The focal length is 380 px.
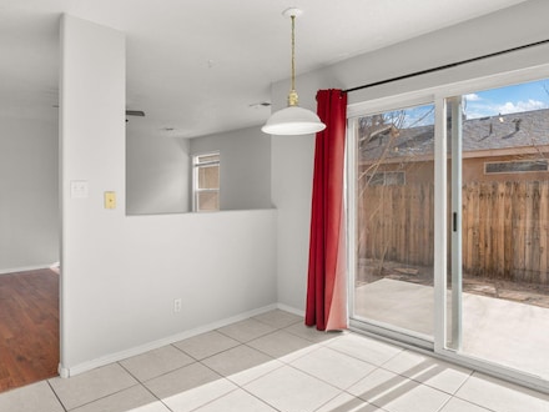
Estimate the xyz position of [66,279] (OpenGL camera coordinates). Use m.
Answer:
(-1.50, -0.52, -2.58)

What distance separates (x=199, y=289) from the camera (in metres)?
3.53

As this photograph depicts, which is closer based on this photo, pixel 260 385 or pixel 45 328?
pixel 260 385

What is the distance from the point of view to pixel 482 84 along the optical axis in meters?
2.98

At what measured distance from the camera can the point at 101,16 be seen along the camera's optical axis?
8.49 feet

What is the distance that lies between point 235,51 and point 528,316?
10.2 feet

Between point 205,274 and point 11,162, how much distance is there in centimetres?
441

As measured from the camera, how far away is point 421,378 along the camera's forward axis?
2.89 metres

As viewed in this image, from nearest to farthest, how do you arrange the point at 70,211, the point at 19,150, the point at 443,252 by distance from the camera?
1. the point at 70,211
2. the point at 443,252
3. the point at 19,150

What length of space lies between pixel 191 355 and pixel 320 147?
217 cm

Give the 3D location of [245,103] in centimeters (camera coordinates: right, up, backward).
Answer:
(-44, 149, -542)

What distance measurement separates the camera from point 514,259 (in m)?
2.99

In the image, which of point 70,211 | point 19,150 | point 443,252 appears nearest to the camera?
point 70,211

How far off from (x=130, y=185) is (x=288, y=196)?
16.2 ft

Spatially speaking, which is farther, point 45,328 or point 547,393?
point 45,328

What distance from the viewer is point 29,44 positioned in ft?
9.89

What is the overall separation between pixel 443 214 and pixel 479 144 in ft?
1.93

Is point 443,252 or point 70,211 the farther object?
point 443,252

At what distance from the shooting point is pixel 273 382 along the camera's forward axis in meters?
2.70

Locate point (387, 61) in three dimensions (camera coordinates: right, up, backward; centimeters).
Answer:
(97, 126, -342)

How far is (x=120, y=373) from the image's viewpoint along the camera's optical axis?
8.84 feet

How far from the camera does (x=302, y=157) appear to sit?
13.2 ft

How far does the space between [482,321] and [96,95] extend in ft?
11.2
